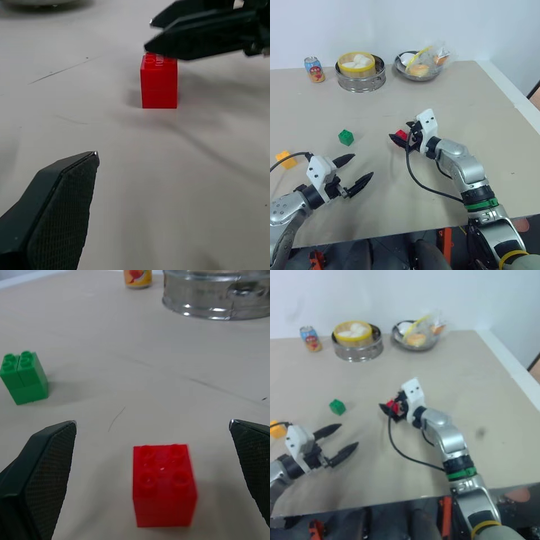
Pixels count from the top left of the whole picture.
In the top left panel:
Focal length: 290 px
**Estimate the real-world distance between the surface at (179, 45) and the surface at (160, 250). Report lengths in centimetres. No need to be exact.**
13cm.

**Which is more close to camera, the surface at (179, 45) or the red cube near (158, 81)?**
The surface at (179, 45).

**In this picture, how far from the camera is the surface at (195, 30)? Report lengths in centimetres. No need to be exact.**
18cm.

**In terms of distance to the camera, which is greater: the surface at (158, 127) or the surface at (129, 161)?**
The surface at (158, 127).

**What's the length of the vector from the surface at (188, 59) to the red cube near (158, 81)? Report lengths in centimetres. No need to be exact.**
4cm.

**What's the spatial distance between the surface at (195, 30) and the surface at (22, 170)? Report lengths in centimetres. No need to be exact.**
15cm.

**Which is more close to camera, the surface at (22, 170) or the surface at (160, 250)?**
The surface at (160, 250).

